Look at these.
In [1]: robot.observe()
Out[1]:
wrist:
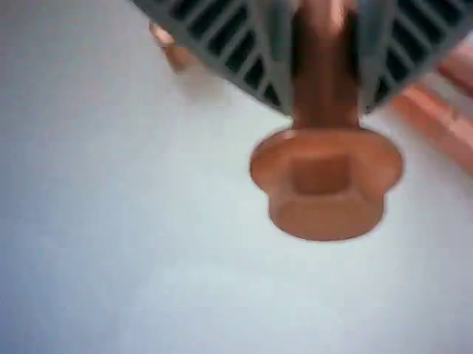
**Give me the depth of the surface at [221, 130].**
17.0 centimetres.

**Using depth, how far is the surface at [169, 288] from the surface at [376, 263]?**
12.8 centimetres.

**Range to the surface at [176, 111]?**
16.5 centimetres.

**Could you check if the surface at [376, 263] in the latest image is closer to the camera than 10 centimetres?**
No.

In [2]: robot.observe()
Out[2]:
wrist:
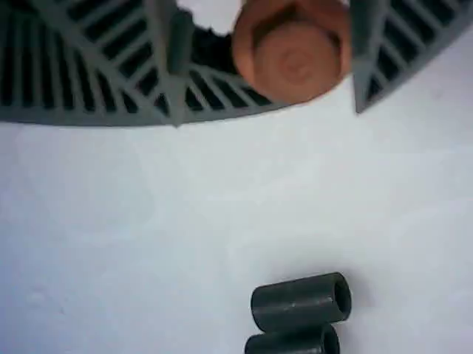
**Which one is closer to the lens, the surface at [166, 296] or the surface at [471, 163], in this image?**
The surface at [166, 296].

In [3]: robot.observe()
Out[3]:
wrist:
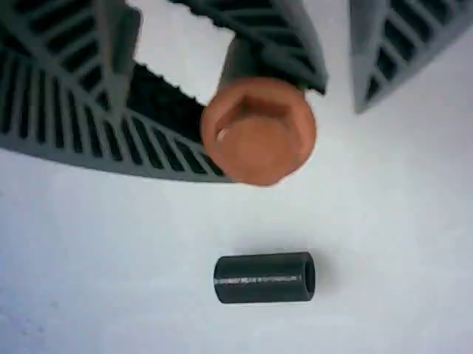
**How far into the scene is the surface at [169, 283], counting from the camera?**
21.2 centimetres.

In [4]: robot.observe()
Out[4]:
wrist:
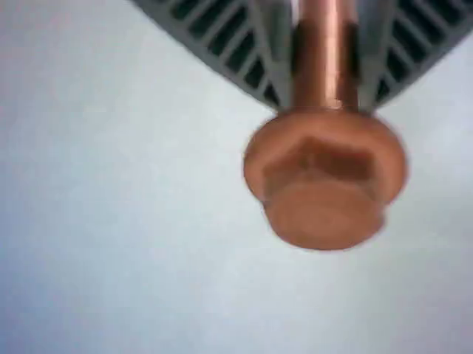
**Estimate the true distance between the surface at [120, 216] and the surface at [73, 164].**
3.2 centimetres.

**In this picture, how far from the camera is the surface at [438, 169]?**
13.9 centimetres.

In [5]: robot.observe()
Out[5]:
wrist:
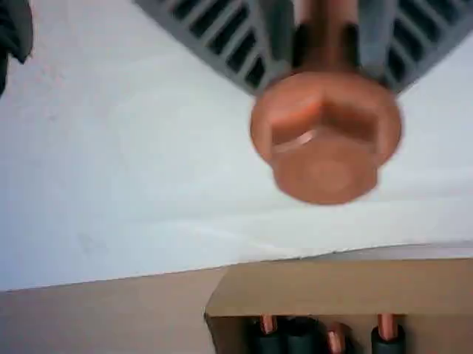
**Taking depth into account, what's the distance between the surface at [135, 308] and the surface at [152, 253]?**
4.3 centimetres.

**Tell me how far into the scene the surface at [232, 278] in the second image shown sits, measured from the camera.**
21.3 centimetres.

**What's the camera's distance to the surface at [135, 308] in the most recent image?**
25.6 centimetres.

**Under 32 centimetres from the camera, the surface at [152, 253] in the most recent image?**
Yes.

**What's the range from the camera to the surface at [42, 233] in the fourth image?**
16.3 centimetres.

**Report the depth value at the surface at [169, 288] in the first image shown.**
21.0 centimetres.

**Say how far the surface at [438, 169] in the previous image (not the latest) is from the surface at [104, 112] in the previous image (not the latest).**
13.5 centimetres.

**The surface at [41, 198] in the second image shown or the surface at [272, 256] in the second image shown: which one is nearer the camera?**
The surface at [41, 198] in the second image shown.

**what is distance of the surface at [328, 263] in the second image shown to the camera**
23.9 centimetres.

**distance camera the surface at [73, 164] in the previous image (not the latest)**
13.9 centimetres.

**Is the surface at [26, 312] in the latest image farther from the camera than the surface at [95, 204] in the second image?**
Yes.

